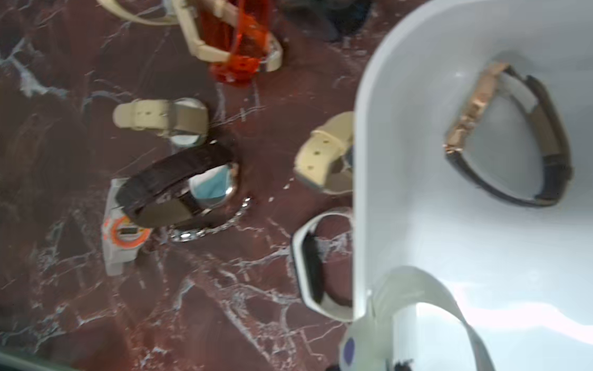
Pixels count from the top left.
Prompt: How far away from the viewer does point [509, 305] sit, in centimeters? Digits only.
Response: 18.0

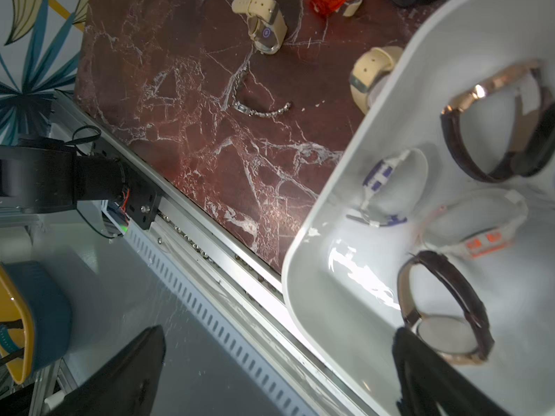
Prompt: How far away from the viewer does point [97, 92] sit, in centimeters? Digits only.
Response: 42.5

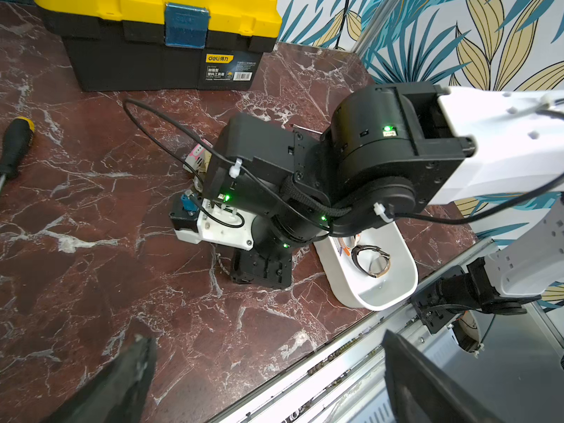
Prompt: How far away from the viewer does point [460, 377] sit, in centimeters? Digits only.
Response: 46.0

